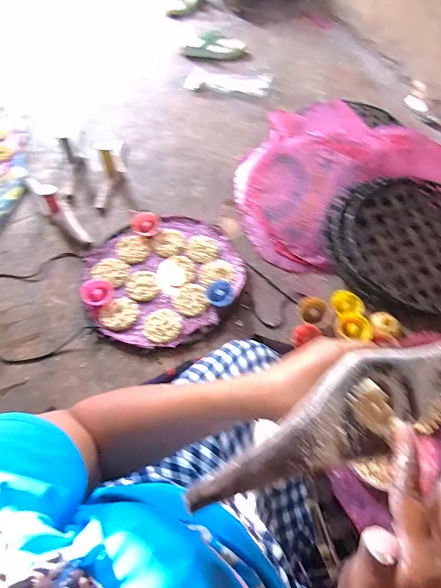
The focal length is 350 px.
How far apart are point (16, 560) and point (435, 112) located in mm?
1444

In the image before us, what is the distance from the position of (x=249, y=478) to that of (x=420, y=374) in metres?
0.15

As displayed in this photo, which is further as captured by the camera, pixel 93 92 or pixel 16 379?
pixel 93 92

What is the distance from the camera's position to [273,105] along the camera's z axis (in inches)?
44.97

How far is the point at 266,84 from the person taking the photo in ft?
3.88

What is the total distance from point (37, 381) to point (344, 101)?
1.21m

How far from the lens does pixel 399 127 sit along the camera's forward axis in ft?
3.40

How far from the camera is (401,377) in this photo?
0.25 m

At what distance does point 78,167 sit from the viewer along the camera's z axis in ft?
3.06

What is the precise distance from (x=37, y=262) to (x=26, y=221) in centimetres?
12.7

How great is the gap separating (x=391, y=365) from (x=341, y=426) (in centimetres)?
6.3

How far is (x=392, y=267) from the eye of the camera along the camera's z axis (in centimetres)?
77.3

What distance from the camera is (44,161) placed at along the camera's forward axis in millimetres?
965

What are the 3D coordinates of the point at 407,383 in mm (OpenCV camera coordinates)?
(137, 66, 254)

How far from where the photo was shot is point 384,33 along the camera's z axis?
1.24 meters

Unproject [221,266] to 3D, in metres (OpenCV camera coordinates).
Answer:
(0.002, -0.064, 0.796)

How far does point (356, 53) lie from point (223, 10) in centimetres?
57.7

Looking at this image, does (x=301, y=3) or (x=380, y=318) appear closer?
(x=380, y=318)

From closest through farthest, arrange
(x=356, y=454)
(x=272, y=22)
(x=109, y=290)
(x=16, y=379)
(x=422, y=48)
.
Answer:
(x=356, y=454)
(x=16, y=379)
(x=109, y=290)
(x=422, y=48)
(x=272, y=22)

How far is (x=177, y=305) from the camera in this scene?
75.3 cm

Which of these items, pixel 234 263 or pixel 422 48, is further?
pixel 422 48

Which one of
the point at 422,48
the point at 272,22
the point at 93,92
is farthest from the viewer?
the point at 272,22

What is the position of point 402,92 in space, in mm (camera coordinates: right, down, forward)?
(634, -704, 1212)
